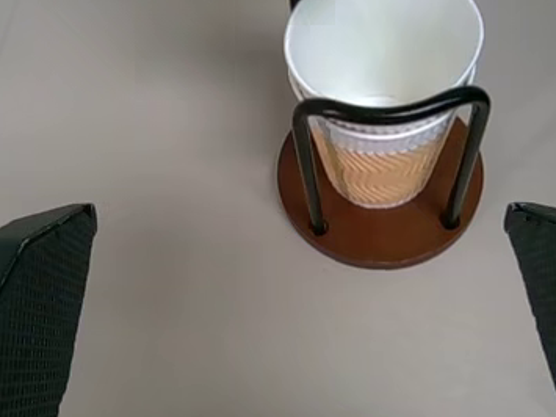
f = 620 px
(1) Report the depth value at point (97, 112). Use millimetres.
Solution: 367 mm
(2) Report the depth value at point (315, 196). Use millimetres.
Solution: 272 mm
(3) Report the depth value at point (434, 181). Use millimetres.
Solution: 315 mm
